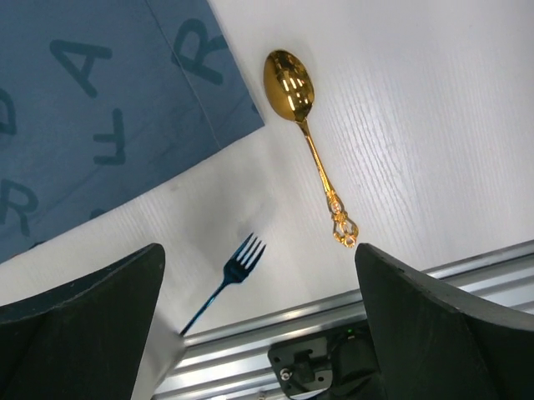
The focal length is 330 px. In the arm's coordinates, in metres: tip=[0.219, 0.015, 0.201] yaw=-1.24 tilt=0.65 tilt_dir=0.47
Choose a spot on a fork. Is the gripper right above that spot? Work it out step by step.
Fork: pixel (236, 272)
Spot straight below the gripper: (279, 181)
Gap right in the image ≈ -0.037 m
Gap up in the image ≈ -0.079 m
Image right, in the arm's axes = (cos(yaw), sin(yaw)) = (cos(-1.24), sin(-1.24)) = (0.325, -0.946)
Image up, in the arm's axes = (-sin(yaw), cos(yaw)) = (0.946, 0.325)
Move = gap right * image right + gap up * image up = -0.037 * (0.325, -0.946) + (-0.079) * (0.946, 0.325) = (-0.087, 0.009) m
New position = tip + move = (0.219, 0.015) + (-0.087, 0.009) = (0.132, 0.024) m
Distance to move = sqrt((-0.087)^2 + 0.009^2) = 0.087 m
Lined up (within 0.02 m)? 0.087 >= 0.02, so no
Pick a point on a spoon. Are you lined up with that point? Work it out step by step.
Spoon: pixel (288, 85)
Spot straight below the gripper: (279, 181)
Gap right in the image ≈ 0.007 m
Gap up in the image ≈ 0.090 m
Image right, in the arm's axes = (cos(yaw), sin(yaw)) = (cos(-1.24), sin(-1.24)) = (0.325, -0.946)
Image up, in the arm's axes = (-sin(yaw), cos(yaw)) = (0.946, 0.325)
Move = gap right * image right + gap up * image up = 0.007 * (0.325, -0.946) + 0.090 * (0.946, 0.325) = (0.087, 0.023) m
New position = tip + move = (0.219, 0.015) + (0.087, 0.023) = (0.306, 0.038) m
Distance to move = sqrt(0.087^2 + 0.023^2) = 0.090 m
Lined up (within 0.02 m)? 0.090 >= 0.02, so no
